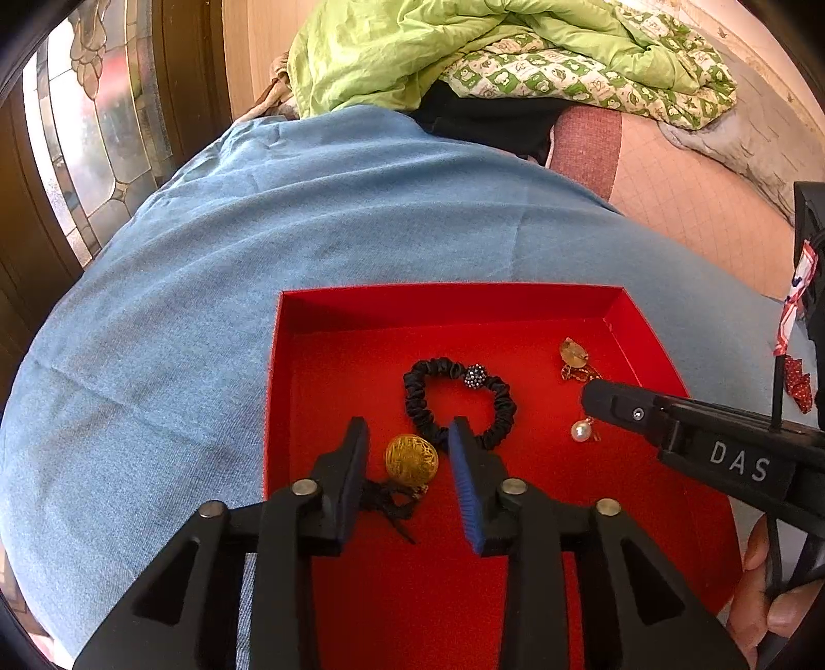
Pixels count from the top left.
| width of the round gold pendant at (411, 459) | 0.025m |
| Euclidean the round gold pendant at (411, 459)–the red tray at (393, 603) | 0.069m |
